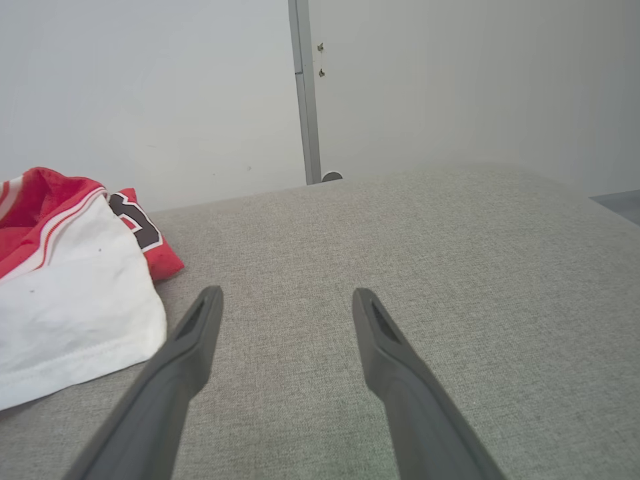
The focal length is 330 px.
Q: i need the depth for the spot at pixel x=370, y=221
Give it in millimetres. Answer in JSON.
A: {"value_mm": 301}
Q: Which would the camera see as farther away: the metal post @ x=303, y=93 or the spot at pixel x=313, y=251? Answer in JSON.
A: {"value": "metal post @ x=303, y=93"}
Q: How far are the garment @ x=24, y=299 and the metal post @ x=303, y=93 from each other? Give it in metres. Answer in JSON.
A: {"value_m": 0.507}
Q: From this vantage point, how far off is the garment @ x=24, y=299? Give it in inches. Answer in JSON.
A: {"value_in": 6.5}
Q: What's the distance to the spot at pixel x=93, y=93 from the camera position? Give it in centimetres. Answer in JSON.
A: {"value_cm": 46.3}
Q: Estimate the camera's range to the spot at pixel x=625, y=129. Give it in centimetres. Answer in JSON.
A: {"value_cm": 79.0}
